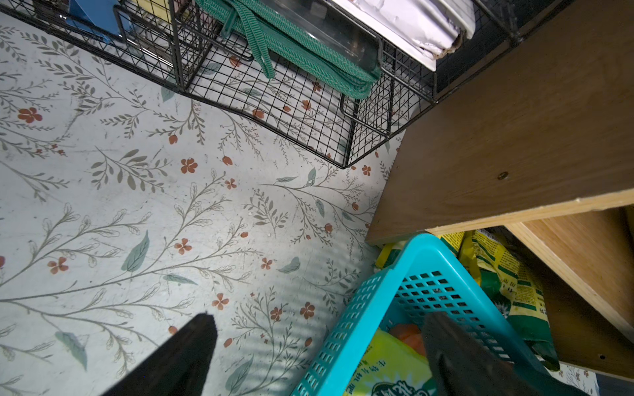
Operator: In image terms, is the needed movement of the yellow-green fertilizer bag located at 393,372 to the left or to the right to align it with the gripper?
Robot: Left.
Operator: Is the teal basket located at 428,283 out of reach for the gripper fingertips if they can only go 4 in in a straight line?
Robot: Yes.
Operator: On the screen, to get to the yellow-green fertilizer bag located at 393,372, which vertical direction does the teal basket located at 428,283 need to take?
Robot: Down.
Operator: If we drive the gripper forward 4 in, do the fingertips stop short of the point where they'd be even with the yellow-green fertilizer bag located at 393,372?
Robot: No.
